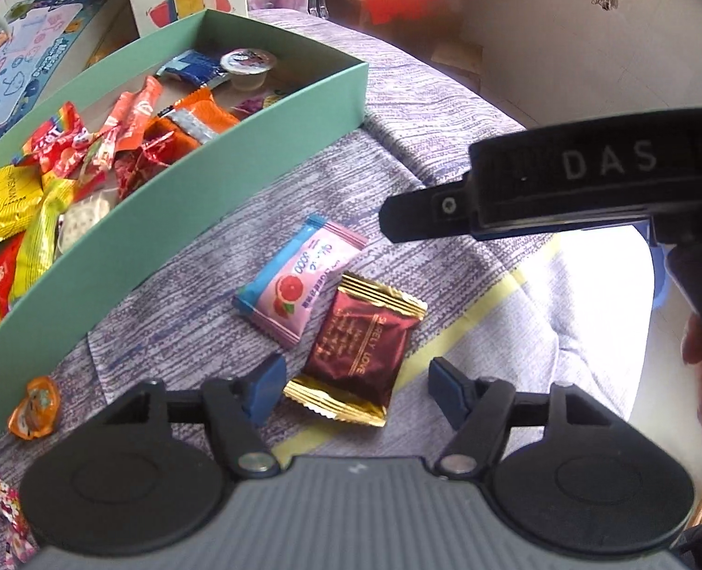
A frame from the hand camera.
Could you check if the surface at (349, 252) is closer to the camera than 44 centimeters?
Yes.
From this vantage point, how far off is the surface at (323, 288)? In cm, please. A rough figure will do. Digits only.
19
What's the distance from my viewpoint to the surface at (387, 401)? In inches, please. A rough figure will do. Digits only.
6
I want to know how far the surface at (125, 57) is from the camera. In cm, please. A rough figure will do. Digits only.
23
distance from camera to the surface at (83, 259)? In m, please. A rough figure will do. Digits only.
0.13
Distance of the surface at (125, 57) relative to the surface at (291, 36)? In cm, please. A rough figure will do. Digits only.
18
